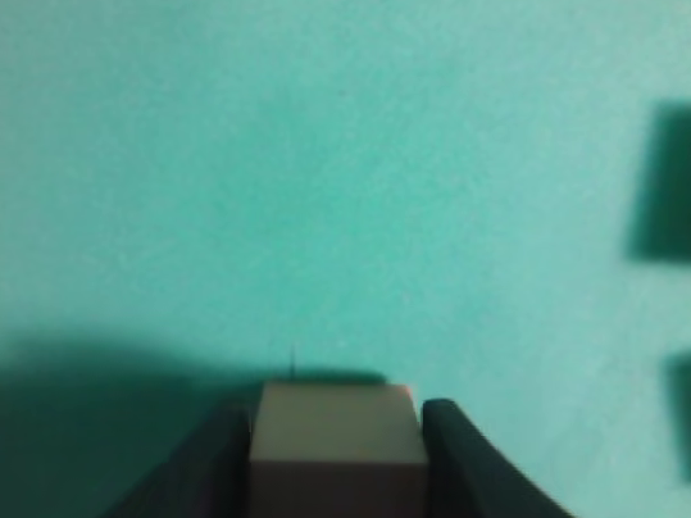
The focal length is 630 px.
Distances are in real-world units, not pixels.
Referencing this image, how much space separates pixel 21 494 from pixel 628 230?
0.463ft

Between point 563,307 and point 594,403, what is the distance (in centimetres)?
2.3

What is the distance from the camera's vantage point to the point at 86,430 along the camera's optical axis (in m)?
0.136

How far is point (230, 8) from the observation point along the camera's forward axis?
114 millimetres

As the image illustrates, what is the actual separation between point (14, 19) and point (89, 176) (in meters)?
0.031

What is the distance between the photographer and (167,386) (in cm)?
13.4

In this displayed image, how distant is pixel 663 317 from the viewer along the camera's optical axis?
130 millimetres

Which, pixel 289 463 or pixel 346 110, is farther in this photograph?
pixel 346 110

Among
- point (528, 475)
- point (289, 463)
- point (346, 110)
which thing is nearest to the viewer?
point (289, 463)

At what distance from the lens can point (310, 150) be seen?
12.1cm

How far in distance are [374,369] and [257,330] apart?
26 millimetres

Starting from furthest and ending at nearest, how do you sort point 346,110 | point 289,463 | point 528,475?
point 528,475 > point 346,110 > point 289,463

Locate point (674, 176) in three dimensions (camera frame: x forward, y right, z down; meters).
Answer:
(0.122, 0.063, -0.016)

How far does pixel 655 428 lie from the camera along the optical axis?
0.448ft

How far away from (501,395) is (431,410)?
31mm

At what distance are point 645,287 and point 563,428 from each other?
0.113 feet

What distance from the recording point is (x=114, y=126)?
12.0cm

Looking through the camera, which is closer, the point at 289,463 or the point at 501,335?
the point at 289,463

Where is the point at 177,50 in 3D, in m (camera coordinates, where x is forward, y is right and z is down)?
(0.116, -0.031, -0.039)

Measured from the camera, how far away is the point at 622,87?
0.387ft

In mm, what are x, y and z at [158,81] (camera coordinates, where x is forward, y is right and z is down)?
(117, -35, -33)

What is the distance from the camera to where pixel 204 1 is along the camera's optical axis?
11.4 cm
